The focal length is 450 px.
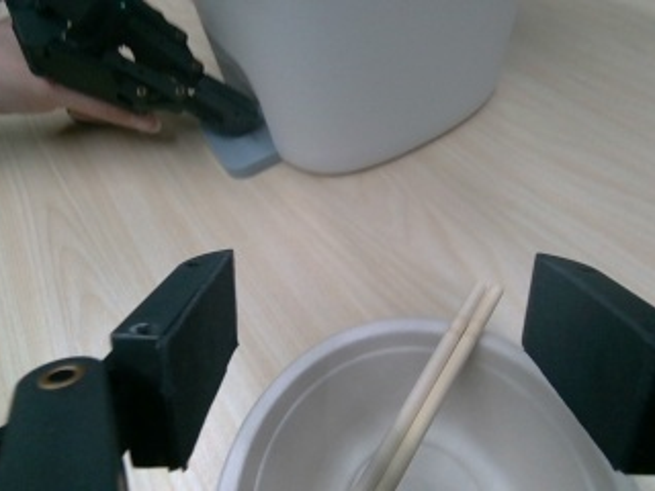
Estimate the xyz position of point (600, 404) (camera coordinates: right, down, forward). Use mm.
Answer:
(48, 28, 77)

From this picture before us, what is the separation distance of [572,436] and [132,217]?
26.0 cm

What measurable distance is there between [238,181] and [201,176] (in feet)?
0.09

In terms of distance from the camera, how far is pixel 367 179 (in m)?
0.28

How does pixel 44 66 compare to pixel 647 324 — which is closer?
pixel 647 324

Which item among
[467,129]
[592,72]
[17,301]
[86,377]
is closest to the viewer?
[86,377]

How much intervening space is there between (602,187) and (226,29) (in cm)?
22.8

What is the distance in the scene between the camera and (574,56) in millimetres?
331

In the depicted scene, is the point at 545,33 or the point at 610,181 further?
the point at 545,33

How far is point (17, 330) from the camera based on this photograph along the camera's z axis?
9.61 inches

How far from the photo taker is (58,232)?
0.931ft

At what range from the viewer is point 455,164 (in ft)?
0.92

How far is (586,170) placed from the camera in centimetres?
26.5

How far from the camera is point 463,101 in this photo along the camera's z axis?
0.28 meters

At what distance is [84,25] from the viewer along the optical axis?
9.70 inches

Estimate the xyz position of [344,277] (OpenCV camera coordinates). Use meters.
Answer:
(0.010, 0.017, 0.240)

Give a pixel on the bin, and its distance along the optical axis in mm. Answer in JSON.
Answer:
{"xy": [355, 82], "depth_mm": 231}

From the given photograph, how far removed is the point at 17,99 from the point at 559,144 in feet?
1.11
